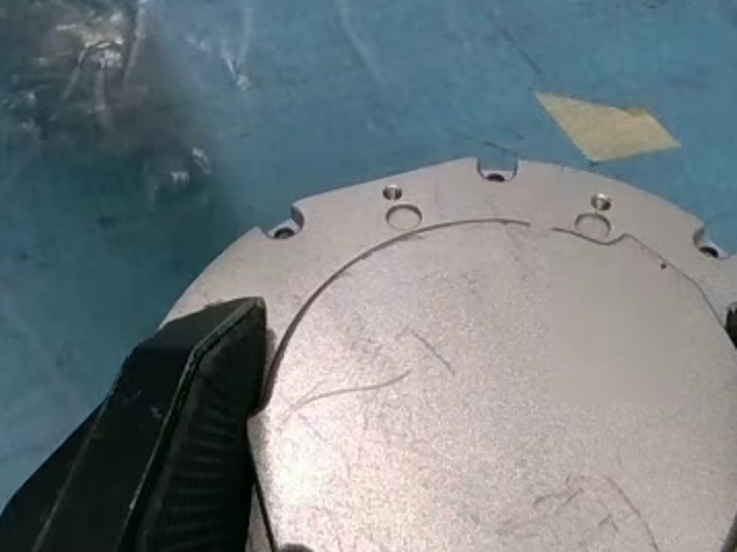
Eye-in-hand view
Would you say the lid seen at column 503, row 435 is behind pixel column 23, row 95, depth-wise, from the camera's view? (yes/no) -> no
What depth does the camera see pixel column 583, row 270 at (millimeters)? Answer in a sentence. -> From the viewpoint of this photo, pixel column 583, row 270 is 101mm away.
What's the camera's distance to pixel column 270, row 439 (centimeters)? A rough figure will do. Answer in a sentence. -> The camera sees pixel column 270, row 439 at a depth of 9cm.
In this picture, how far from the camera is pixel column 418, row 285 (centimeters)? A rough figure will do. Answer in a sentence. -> Looking through the camera, pixel column 418, row 285 is about 10cm away.
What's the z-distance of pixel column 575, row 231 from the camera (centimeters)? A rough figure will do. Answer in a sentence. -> Along the camera's viewing axis, pixel column 575, row 231 is 11cm out.
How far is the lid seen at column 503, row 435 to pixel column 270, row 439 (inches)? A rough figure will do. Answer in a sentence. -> The 3D distance between the lid seen at column 503, row 435 and pixel column 270, row 439 comes to 1in.
